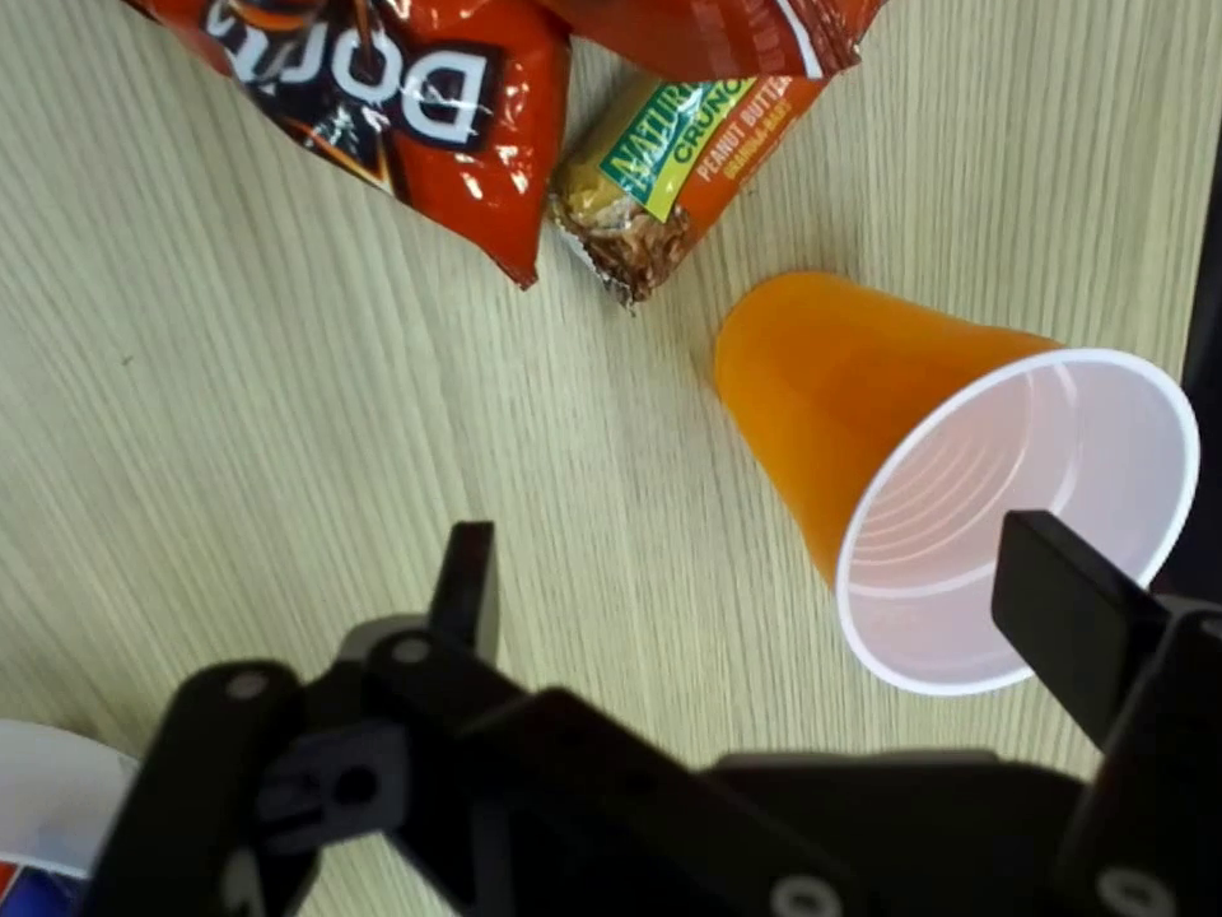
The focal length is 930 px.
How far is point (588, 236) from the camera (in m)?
0.26
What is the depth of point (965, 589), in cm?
25.5
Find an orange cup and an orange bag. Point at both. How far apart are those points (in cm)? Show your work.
Orange cup: at (929, 422), depth ≈ 19.3 cm
Orange bag: at (409, 87), depth ≈ 20.2 cm
Difference across the image ≈ 13.2 cm
Depth difference = 20.2 - 19.3 = 0.9 cm
Total distance = √(difference across the image² + depth difference²) = √(13.2² + 0.9²) = 13.2 cm
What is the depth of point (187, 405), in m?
0.27
